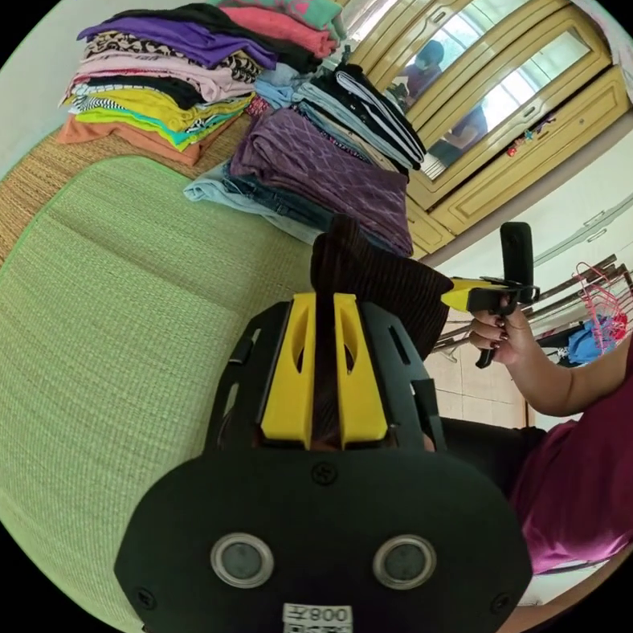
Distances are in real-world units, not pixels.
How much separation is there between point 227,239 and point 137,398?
1.252ft

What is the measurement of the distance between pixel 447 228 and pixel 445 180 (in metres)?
0.506

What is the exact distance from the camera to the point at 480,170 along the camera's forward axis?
3.771 feet

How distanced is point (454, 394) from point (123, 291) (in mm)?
2461

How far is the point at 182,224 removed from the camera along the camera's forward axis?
44.0 centimetres

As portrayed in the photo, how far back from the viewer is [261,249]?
20.39 inches

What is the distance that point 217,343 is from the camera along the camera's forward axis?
1.355ft

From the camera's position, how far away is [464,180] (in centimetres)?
126.9

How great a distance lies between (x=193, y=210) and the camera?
46.0cm

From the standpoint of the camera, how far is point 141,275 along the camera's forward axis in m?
0.371

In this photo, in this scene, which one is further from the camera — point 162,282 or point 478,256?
point 478,256

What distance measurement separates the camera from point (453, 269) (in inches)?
76.95

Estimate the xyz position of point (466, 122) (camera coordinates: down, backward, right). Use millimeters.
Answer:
(-1263, -934, 979)

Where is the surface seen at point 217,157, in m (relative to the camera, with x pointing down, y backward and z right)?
(-0.477, -0.545, -0.306)

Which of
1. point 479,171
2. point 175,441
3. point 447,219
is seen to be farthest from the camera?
point 447,219

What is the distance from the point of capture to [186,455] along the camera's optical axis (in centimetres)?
32.4

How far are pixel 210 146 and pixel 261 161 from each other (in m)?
0.333

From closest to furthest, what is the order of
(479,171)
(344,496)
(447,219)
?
(344,496), (479,171), (447,219)

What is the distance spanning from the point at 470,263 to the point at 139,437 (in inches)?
96.92

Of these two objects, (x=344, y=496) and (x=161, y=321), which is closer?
(x=344, y=496)

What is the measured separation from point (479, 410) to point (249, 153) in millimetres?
2954

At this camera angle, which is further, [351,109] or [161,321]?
[351,109]

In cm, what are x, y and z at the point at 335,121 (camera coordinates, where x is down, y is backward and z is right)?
(-72.3, -65.1, 6.5)
